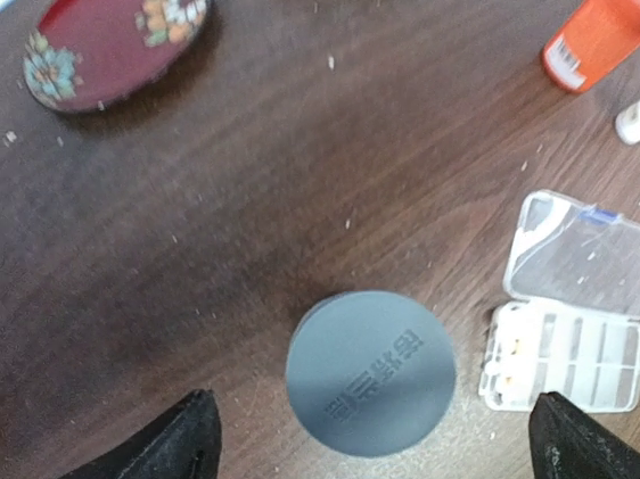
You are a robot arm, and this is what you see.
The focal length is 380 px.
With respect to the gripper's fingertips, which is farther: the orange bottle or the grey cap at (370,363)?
the orange bottle
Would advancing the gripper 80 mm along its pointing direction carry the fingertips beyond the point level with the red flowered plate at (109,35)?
no
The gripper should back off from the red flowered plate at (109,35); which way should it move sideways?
right
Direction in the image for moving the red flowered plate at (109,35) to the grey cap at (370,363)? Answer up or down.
down
